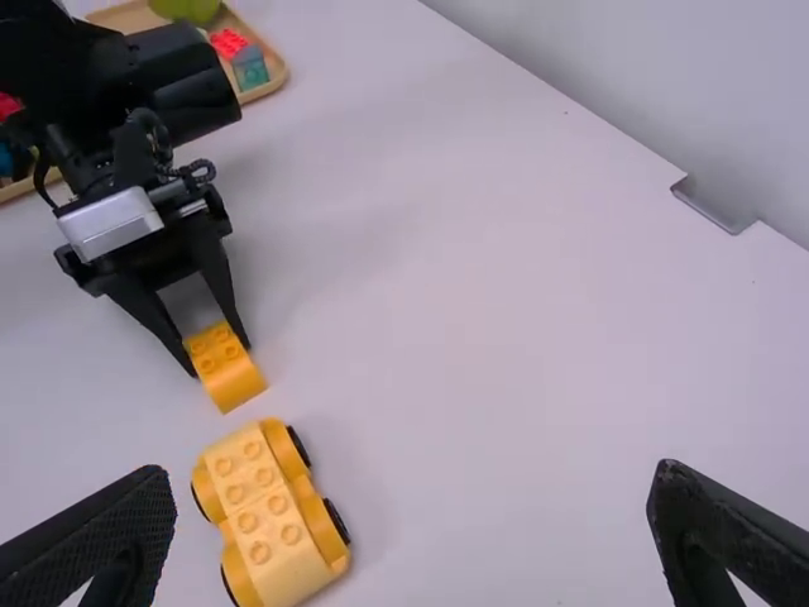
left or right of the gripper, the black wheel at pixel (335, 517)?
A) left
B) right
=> A)
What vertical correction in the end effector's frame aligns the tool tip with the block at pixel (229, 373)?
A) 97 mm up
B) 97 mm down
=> B)
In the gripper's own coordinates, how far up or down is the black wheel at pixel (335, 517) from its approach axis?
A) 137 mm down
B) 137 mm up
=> A)
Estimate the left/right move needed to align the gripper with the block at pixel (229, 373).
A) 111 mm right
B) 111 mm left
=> B)
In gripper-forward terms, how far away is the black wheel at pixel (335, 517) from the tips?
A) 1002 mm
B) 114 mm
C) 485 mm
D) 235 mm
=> B)
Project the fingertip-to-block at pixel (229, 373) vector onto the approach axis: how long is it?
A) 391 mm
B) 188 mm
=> B)
